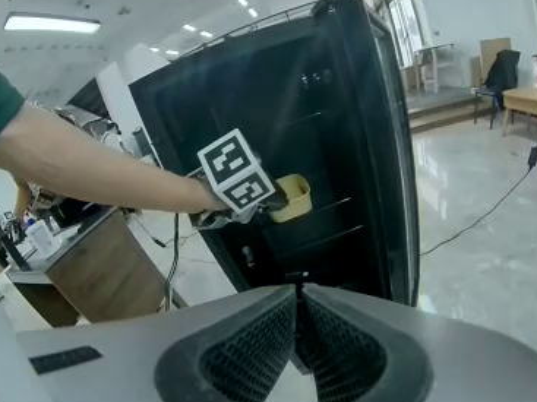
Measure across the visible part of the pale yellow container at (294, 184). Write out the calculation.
Physical size ~ 10.2 cm
Edges: (290, 174), (290, 218)
Apparent size = 218 - 174 = 44 px
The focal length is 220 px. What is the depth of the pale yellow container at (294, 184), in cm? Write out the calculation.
Distance = focal length * physical size / apparent size = 220 * 10.2 / 44 = 51.0 cm
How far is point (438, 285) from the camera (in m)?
0.877
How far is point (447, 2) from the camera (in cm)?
255.8
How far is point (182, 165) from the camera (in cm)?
38.2
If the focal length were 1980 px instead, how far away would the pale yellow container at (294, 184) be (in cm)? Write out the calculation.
Distance = focal length * physical size / apparent size = 1980 * 10.2 / 44 = 459.0 cm
